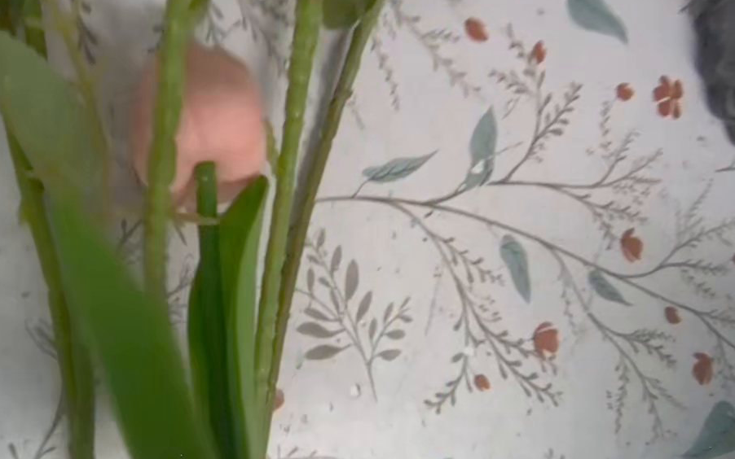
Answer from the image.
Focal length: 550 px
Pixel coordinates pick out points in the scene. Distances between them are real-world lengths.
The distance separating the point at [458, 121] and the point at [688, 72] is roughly 0.115 m.
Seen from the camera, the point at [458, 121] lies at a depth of 0.204 m.
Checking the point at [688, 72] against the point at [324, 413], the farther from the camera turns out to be the point at [688, 72].
